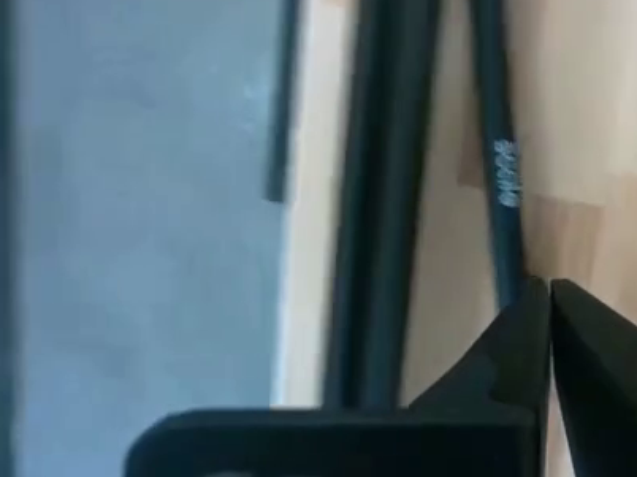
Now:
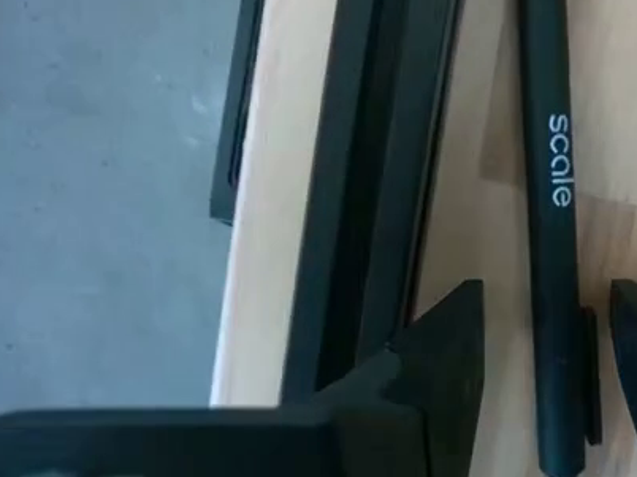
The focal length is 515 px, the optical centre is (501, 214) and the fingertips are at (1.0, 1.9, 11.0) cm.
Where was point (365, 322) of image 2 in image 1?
[377, 294]
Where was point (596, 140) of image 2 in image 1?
[539, 145]
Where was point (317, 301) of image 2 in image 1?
[345, 280]
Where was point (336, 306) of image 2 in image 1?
[357, 283]
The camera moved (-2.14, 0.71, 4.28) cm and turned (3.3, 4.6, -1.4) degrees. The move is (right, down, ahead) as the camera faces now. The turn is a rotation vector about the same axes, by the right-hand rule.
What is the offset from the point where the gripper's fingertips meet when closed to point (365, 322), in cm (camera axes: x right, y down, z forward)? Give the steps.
Match in image 1: (377, 294)
Lens distortion: small
With the camera's turn undone = (377, 294) rotated by (-3.3, -4.6, 1.4) degrees = (328, 323)
Disparity in x = 328 - 365 = -37 px
Pixels from centre = 328 - 501 = -173 px
Depth = (focal length * move right - pixels from centre * move ahead) / disparity = (515 * (-2.14) - (-173) * 4.28) / (-37) = (-1102.1 - (-740.44)) / (-37) = -361.66 / (-37) = 9.8 cm
Right of the camera = (x - centre x) * depth / focal length = (365 - 501) * 9.8 / 515 = -2.6 cm
Down from the camera = (y - centre y) * depth / focal length = (322 - 214) * 9.8 / 515 = 2.1 cm
From the fingertips = (right, down, depth) - fingertips = (-2.6, 2.1, 9.8) - (1.0, 1.9, 11.0) = (-3.6, 0.2, -1.2) cm
Between the fingers? maybe
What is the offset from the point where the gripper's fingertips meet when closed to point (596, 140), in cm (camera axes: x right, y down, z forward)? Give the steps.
Match in image 1: (539, 145)
Lens distortion: small
With the camera's turn undone = (539, 145) rotated by (-3.3, -4.6, 1.4) degrees = (499, 176)
Disparity in x = 499 - 596 = -97 px
Pixels from centre = 499 - 501 = -2 px
Depth = (focal length * move right - pixels from centre * move ahead) / disparity = (515 * (-2.14) - (-2) * 4.28) / (-97) = (-1102.1 - (-8.56)) / (-97) = -1093.54 / (-97) = 11.3 cm
Right of the camera = (x - centre x) * depth / focal length = (596 - 501) * 11.3 / 515 = 2.1 cm
Down from the camera = (y - centre y) * depth / focal length = (140 - 214) * 11.3 / 515 = -1.6 cm
From the fingertips = (right, down, depth) - fingertips = (2.1, -1.6, 11.3) - (1.0, 1.9, 11.0) = (1.1, -3.5, 0.3) cm
Between the fingers? no
